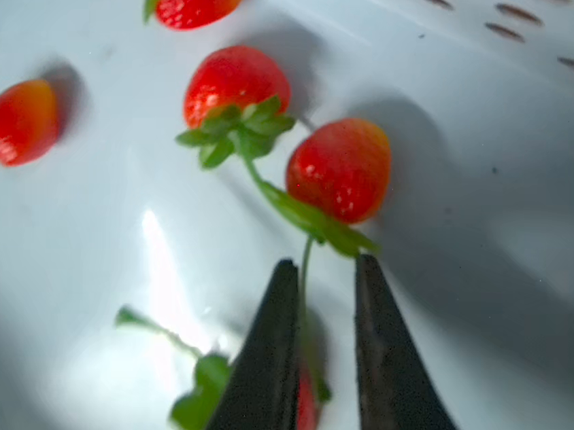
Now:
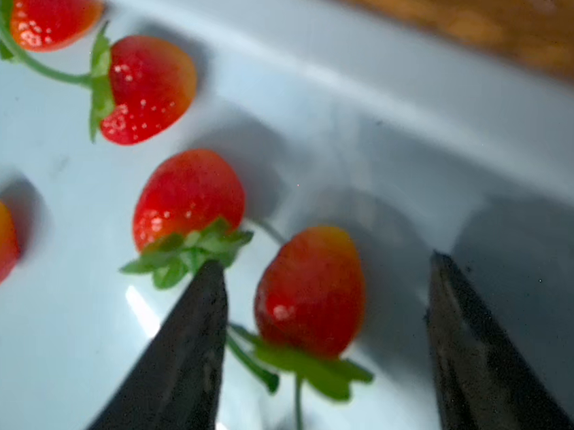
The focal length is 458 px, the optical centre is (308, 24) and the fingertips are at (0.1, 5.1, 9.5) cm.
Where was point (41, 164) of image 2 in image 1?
[85, 52]
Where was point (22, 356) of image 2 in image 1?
[54, 227]
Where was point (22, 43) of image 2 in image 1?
out of view
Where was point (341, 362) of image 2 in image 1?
[353, 230]
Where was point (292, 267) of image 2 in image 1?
[333, 147]
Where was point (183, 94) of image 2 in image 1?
out of view
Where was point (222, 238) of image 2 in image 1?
[270, 119]
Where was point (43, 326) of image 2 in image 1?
[76, 203]
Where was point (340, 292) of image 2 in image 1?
[367, 171]
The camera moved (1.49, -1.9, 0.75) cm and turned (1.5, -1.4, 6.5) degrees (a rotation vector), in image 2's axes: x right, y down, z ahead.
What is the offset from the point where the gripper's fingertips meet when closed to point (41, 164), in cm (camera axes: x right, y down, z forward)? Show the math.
Match in image 1: (85, 52)
Lens distortion: small, but non-square pixels can throw off triangulation
Depth by eye ≈ 13.4 cm
Right of the camera ≈ -7.9 cm
Down from the camera ≈ 3.8 cm
From the fingertips = (right, down, depth) − fingertips = (-7.9, 3.8, 13.4) − (0.1, 5.1, 9.5) = (-8.0, -1.3, 3.9) cm
Would closing now pinch that exact spot? no
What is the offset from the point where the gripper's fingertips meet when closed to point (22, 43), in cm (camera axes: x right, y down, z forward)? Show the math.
Match in image 1: out of view, so can't triangulate
Depth by eye ≈ 12.5 cm
Right of the camera = (x − centre x) × depth / focal length = (22 − 308) × 12.5 / 458 = -7.8 cm
Down from the camera = (y − centre y) × depth / focal length = (43 − 24) × 12.5 / 458 = 0.5 cm
From the fingertips = (right, down, depth) − fingertips = (-7.8, 0.5, 12.5) − (0.1, 5.1, 9.5) = (-7.9, -4.6, 3.0) cm
Would closing now pinch that exact spot? no
